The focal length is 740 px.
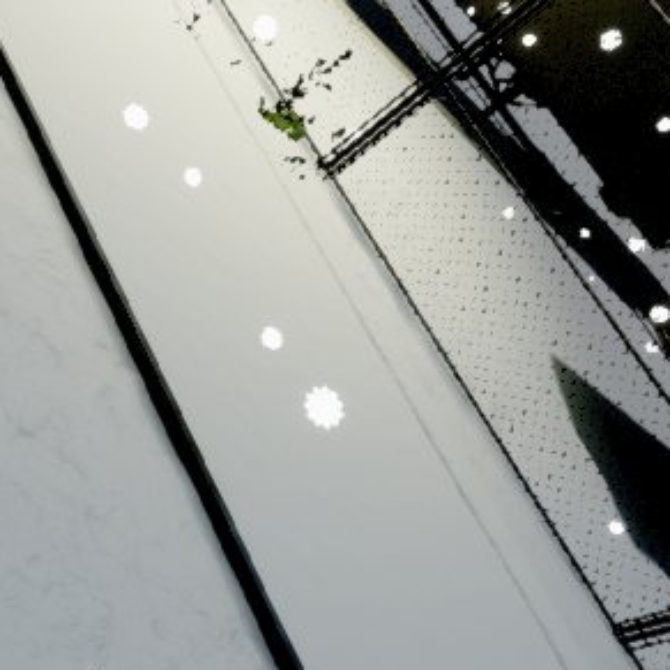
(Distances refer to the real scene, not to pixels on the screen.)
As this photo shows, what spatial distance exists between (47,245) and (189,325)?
98 centimetres

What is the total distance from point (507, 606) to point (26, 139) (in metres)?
4.55

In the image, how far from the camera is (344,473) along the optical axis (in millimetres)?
4892

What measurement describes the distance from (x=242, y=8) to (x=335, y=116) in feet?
5.56

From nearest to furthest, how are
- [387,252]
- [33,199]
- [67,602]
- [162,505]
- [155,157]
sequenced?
1. [67,602]
2. [162,505]
3. [33,199]
4. [155,157]
5. [387,252]

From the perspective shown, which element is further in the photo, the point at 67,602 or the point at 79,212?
the point at 79,212

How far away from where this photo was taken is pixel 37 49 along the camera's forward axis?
458cm

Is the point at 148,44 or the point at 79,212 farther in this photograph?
the point at 148,44

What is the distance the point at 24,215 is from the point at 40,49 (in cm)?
145

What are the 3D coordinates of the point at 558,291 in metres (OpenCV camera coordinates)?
(3.38, -0.76, 12.64)

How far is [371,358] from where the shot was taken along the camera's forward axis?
5.99m

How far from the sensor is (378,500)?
198 inches

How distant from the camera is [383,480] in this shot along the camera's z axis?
522 centimetres

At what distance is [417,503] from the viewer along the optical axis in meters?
5.41

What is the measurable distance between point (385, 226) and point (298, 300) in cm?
289

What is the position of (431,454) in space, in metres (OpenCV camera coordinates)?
(0.67, 0.88, 5.93)

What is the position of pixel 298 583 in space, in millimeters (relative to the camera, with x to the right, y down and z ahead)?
(-226, 1293, 4037)

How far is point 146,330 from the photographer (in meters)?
4.05

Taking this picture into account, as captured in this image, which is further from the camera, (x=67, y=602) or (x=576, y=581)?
(x=576, y=581)

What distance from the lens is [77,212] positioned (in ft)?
13.7

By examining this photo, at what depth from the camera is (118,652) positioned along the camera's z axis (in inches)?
124

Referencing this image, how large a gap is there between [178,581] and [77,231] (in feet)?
6.73

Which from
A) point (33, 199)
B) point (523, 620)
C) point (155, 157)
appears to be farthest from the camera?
point (523, 620)
